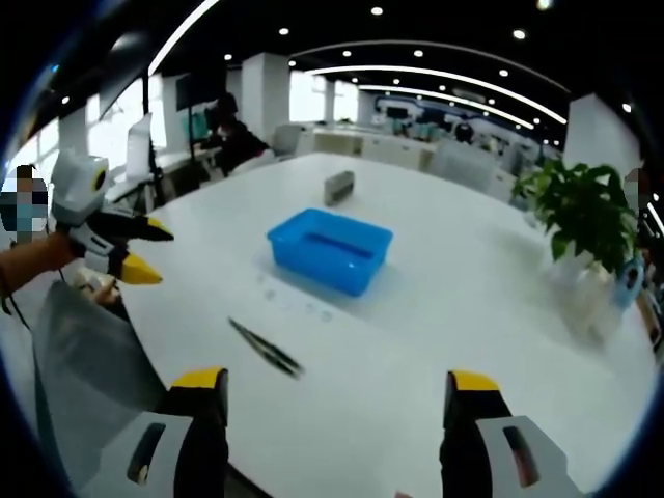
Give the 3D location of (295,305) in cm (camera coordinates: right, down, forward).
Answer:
(-5.3, 5.7, 28.8)

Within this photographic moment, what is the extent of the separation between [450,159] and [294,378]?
1.63 metres

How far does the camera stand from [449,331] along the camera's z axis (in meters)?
0.26

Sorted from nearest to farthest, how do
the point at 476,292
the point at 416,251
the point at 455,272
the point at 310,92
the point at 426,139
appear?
the point at 476,292 → the point at 455,272 → the point at 416,251 → the point at 310,92 → the point at 426,139

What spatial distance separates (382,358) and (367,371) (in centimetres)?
2.5

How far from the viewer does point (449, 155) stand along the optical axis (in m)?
1.27

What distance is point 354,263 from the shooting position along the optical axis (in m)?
0.36

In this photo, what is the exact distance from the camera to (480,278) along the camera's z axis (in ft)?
1.14

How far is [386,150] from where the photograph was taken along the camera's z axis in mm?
2327

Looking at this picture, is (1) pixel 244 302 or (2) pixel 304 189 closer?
(1) pixel 244 302

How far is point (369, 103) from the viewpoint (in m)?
4.53

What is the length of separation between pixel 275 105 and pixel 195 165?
2269 millimetres

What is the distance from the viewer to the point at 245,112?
2.71 metres

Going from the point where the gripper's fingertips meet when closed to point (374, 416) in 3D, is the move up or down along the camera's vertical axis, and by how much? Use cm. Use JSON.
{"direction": "down", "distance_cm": 8.9}

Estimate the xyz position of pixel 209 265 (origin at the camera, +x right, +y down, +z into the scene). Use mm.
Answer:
(-225, 3, 346)

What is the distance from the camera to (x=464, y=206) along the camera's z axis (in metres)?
0.64

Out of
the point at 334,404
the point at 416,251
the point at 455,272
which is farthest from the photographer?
the point at 416,251

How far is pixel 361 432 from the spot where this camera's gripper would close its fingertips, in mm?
107

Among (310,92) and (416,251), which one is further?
(310,92)

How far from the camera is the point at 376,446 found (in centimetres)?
14.9

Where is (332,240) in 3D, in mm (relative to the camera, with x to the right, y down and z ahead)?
(-4, -44, 408)

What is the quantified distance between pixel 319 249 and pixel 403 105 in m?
5.58

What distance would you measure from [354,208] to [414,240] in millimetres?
187

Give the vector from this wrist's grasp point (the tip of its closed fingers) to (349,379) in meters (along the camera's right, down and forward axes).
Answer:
(0.011, 0.061, 0.083)

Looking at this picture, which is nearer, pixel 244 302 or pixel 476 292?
pixel 244 302

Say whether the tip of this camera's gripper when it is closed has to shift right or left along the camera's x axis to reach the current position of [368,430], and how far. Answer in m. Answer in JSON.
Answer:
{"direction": "right", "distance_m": 0.029}

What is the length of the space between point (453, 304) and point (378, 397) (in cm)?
19.0
